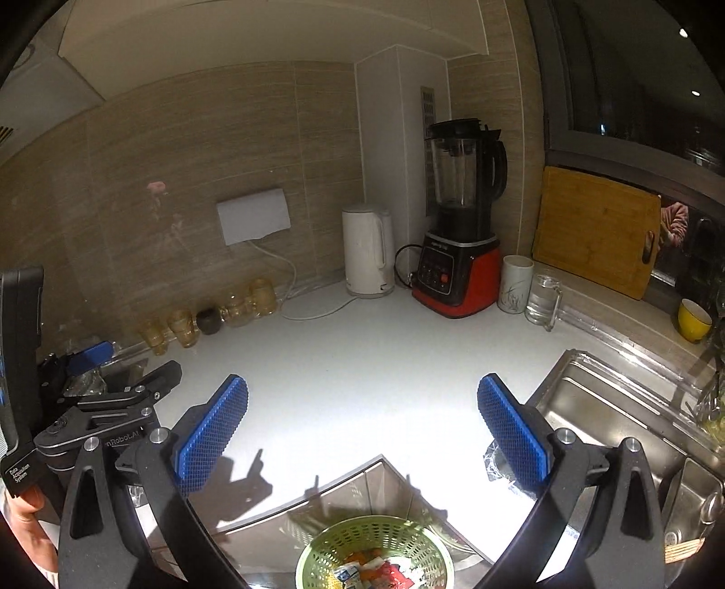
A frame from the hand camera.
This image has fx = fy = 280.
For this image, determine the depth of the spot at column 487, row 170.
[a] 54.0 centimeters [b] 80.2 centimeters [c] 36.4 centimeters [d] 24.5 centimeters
[a] 54.0 centimeters

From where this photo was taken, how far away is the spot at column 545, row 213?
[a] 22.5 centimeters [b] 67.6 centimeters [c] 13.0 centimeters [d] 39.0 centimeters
[b] 67.6 centimeters

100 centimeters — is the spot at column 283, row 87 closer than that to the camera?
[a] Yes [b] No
[a] Yes

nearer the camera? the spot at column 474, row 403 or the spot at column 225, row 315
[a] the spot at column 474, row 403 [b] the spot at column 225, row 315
[a] the spot at column 474, row 403

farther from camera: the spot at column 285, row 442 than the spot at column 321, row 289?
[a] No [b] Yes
[a] No

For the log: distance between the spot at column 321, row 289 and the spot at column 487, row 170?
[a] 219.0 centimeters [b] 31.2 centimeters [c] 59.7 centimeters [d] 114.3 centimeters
[c] 59.7 centimeters

